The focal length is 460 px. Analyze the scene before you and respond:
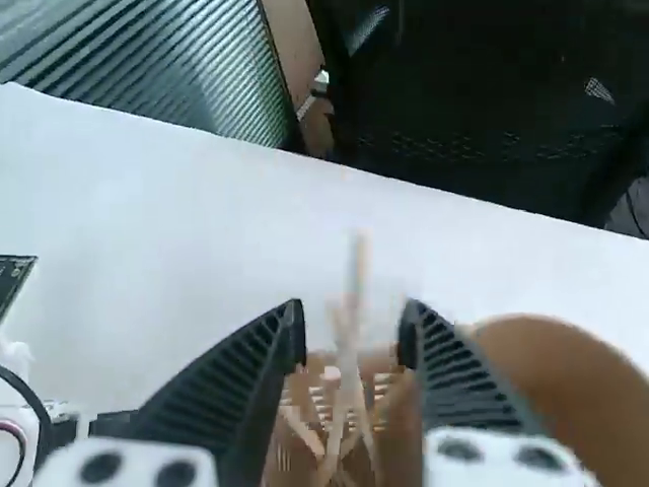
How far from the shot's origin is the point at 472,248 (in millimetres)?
387

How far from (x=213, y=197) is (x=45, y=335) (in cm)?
18.0

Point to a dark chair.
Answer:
(487, 91)

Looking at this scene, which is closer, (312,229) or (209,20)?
(312,229)

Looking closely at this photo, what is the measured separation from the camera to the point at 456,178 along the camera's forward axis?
54.6 cm

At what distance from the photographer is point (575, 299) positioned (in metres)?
0.354

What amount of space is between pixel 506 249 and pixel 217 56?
0.861 meters

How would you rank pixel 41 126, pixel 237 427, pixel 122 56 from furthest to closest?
pixel 122 56 → pixel 41 126 → pixel 237 427

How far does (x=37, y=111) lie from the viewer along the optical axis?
53.7 centimetres

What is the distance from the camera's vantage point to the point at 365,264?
15.20 inches

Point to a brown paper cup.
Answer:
[553,380]

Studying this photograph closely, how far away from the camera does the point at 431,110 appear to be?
19.43 inches

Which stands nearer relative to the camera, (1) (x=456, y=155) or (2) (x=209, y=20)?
(1) (x=456, y=155)

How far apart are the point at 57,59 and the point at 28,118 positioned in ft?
0.843

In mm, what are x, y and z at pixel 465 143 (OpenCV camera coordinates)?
(162, -102, 507)

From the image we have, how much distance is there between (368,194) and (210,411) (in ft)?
1.162

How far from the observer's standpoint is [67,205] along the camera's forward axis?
1.472ft

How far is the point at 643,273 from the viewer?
36.1 centimetres

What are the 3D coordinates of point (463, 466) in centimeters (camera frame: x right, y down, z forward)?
(2.3, 3.6, 7.2)
